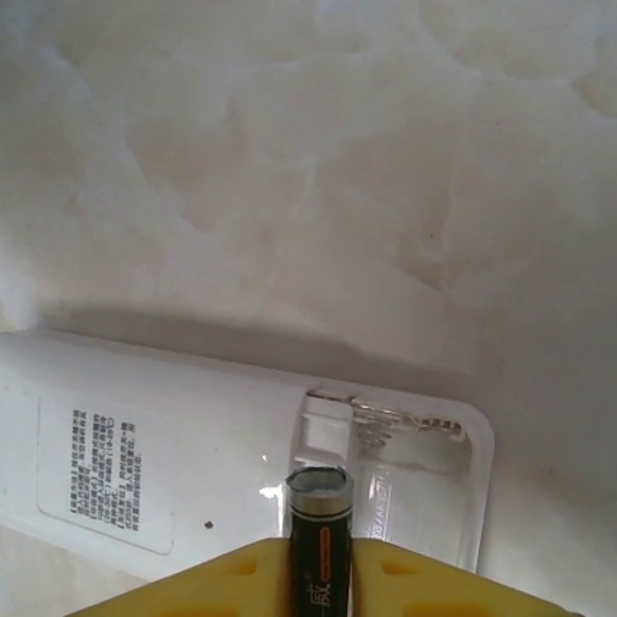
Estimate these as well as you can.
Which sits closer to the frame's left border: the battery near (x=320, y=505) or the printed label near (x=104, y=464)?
The printed label

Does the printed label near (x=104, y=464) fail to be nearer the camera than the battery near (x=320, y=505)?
Yes

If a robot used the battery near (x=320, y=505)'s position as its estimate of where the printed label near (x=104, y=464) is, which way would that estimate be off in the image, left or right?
Right

